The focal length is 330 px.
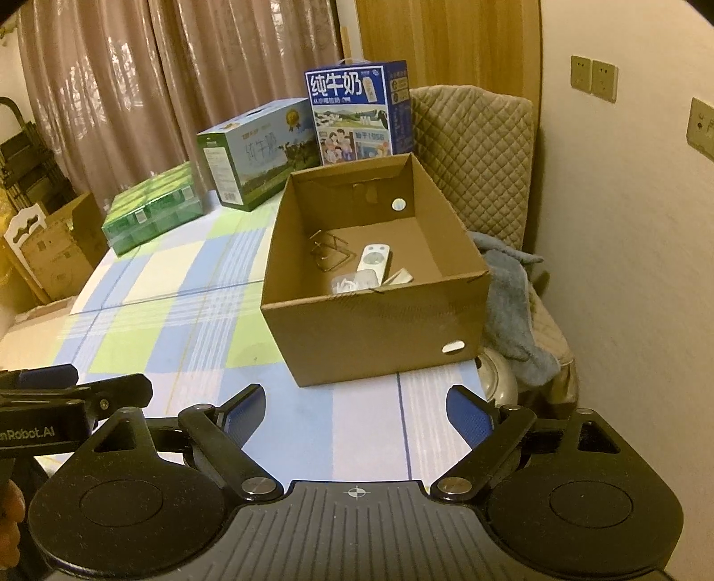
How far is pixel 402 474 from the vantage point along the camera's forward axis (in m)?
0.29

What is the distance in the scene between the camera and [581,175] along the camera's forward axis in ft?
2.18

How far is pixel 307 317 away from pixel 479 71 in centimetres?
82.2

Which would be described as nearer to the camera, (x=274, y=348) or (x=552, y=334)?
(x=274, y=348)

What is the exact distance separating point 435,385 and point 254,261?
1.288 feet

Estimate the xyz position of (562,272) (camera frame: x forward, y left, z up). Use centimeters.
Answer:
(86.1, -61.4, 11.0)

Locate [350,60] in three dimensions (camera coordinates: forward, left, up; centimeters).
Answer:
(90.4, 2.2, 84.4)

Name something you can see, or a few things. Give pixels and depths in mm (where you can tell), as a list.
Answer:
- white remote (374, 259): 510 mm
- clear plastic packet (353, 283)
- wire stand (329, 250)

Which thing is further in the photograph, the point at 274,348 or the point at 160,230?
the point at 160,230

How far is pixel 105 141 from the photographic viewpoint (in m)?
1.31

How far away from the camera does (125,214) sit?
0.65 metres

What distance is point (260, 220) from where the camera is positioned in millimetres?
692

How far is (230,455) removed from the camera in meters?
0.07

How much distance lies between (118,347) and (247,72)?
55.85 inches

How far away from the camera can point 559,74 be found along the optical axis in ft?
1.95

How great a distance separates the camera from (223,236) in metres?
0.67

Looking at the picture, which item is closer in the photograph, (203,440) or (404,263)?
(203,440)

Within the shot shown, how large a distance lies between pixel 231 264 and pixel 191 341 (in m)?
0.18
